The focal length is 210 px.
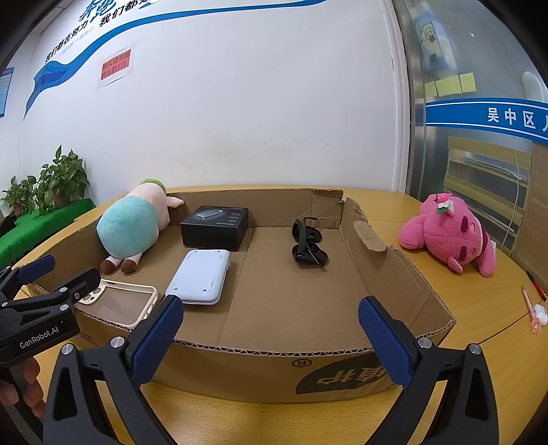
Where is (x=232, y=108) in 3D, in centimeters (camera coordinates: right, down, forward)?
(-15.4, -50.4, 71.0)

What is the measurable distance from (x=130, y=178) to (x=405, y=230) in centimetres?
111.7

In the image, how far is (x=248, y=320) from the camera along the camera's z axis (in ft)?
0.656

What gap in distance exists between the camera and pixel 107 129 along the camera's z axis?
0.727 metres

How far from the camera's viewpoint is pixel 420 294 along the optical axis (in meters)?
0.135

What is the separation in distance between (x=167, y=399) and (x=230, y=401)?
0.054 meters

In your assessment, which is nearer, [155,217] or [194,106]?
[155,217]

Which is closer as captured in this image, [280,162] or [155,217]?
[155,217]

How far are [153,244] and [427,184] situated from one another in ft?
3.203

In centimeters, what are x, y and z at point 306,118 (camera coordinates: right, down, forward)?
(13.6, -45.7, 71.7)

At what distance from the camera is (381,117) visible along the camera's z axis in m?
0.683

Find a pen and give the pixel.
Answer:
(531,313)

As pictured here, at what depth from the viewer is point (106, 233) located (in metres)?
0.243

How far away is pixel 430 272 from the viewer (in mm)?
269

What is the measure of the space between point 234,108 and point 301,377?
0.861m

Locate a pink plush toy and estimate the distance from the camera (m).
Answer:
(449,233), 0.254 m

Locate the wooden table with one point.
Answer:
[480,305]

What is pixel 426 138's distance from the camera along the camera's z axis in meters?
0.641

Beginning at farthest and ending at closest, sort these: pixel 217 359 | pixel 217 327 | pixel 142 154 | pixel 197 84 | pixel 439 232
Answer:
1. pixel 142 154
2. pixel 197 84
3. pixel 439 232
4. pixel 217 327
5. pixel 217 359

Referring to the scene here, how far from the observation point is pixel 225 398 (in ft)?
0.415
